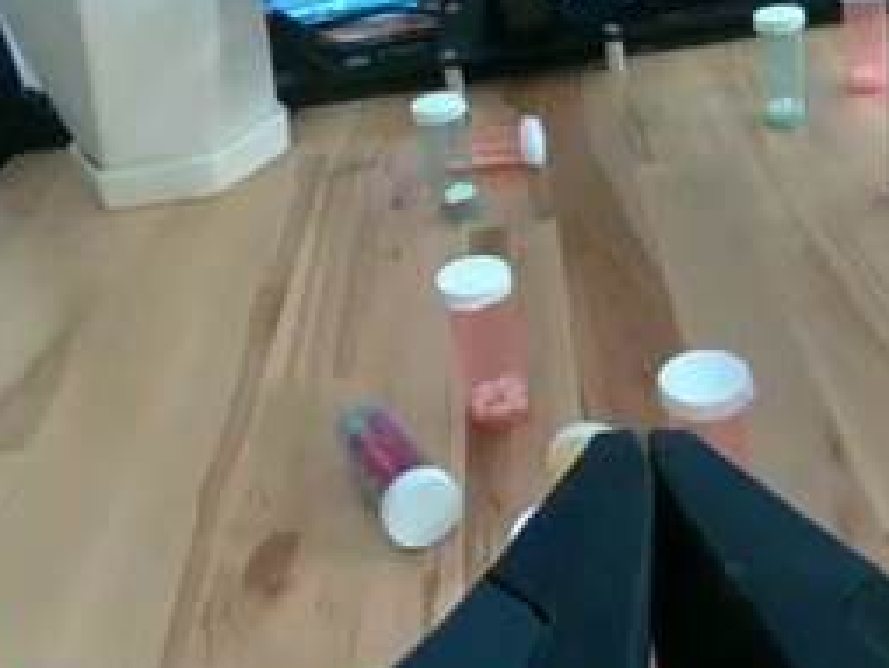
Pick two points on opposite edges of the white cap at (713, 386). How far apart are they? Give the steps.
Physical size ≈ 2.6 cm
Endpoints: (659, 386), (750, 386)
Size in the image = 750 - 659 = 91 px
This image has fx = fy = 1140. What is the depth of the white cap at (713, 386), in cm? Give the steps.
Distance = focal length × physical size / size in the image = 1140 × 2.6 / 91 = 32.6 cm
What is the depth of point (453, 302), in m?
0.406
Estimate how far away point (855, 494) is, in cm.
36.6
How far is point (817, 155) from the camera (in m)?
0.585
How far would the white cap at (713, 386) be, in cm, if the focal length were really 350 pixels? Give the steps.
Distance = focal length × physical size / size in the image = 350 × 2.6 / 91 = 10.0 cm
